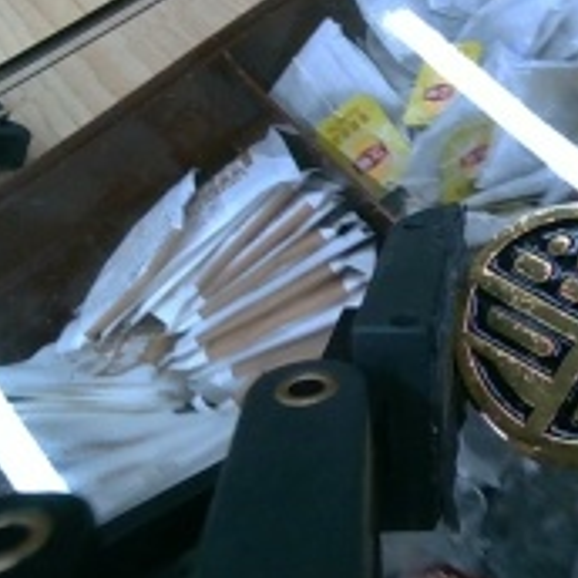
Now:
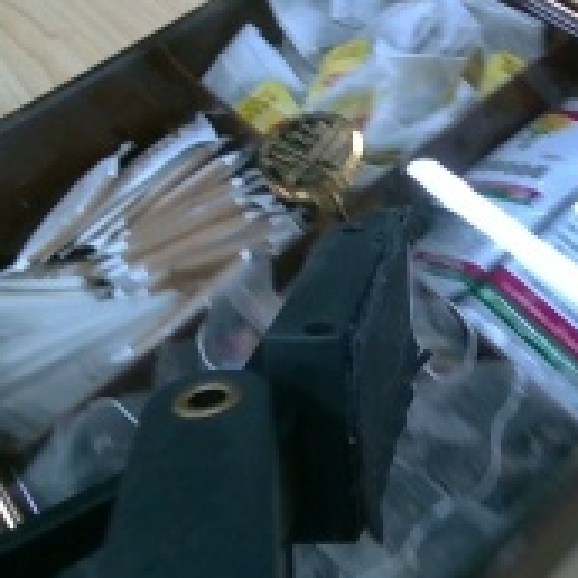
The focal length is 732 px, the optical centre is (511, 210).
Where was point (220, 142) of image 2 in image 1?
[302, 178]
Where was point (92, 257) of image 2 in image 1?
[161, 331]
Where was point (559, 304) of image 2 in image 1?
out of view
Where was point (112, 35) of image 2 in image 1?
[160, 14]
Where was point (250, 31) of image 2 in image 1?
[329, 29]
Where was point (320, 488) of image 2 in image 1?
on the gripper
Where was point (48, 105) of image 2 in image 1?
[94, 138]
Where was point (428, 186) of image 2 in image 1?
hidden
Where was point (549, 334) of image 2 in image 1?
out of view
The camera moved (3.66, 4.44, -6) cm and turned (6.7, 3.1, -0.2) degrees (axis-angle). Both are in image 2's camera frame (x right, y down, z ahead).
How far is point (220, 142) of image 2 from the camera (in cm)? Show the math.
Same point in image 1: (302, 178)
Lens distortion: small
Without the rotation = (302, 178) rotated by (-6.7, -3.1, 0.2) degrees = (258, 263)
Shift in y = 263 - 142 = 121 px
Pixels from centre = 263 - 210 = 53 px
Depth = (focal length * move down - pixels from centre * move ahead) / shift = (732 * 4.44 - 53 * (-6)) / 121 = (3250.08 - (-318)) / 121 = 3568.08 / 121 = 29.5 cm
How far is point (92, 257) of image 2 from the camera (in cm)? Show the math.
Same point in image 1: (161, 331)
Lens distortion: small
Without the rotation = (161, 331) rotated by (-6.7, -3.1, 0.2) degrees = (100, 425)
Shift in y = 425 - 257 = 168 px
Pixels from centre = 425 - 210 = 215 px
Depth = (focal length * move down - pixels from centre * move ahead) / shift = (732 * 4.44 - 215 * (-6)) / 168 = (3250.08 - (-1290)) / 168 = 4540.08 / 168 = 27.0 cm
